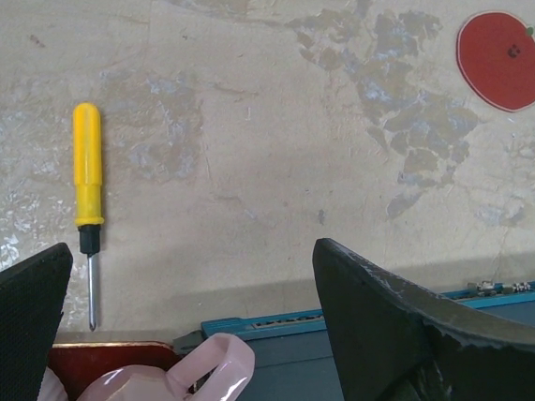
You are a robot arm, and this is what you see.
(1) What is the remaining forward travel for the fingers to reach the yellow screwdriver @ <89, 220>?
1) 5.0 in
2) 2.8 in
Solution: 2)
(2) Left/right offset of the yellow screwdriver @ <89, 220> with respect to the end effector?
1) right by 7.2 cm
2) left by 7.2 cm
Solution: 2)
